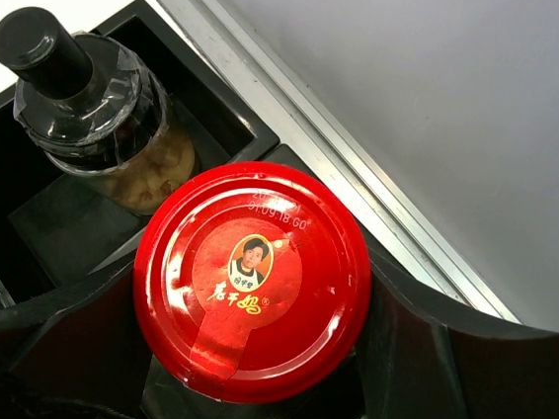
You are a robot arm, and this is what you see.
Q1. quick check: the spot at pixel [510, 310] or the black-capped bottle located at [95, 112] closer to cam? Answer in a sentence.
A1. That would be the black-capped bottle located at [95, 112].

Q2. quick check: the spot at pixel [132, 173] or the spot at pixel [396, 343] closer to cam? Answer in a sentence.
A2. That would be the spot at pixel [396, 343].

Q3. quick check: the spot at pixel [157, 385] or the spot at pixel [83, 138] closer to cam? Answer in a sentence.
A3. That would be the spot at pixel [83, 138].

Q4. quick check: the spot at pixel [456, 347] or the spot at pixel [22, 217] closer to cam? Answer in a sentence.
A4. That would be the spot at pixel [456, 347].

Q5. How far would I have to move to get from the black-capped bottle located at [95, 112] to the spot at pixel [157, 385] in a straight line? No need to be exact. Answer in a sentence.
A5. That's roughly 163 mm.

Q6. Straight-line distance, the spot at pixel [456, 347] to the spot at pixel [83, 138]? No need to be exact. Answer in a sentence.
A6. It comes to 154 mm.

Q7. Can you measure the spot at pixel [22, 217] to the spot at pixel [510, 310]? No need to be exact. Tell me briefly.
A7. Around 346 mm.

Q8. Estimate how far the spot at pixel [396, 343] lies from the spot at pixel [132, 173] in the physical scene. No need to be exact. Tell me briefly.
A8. Somewhere around 150 mm.

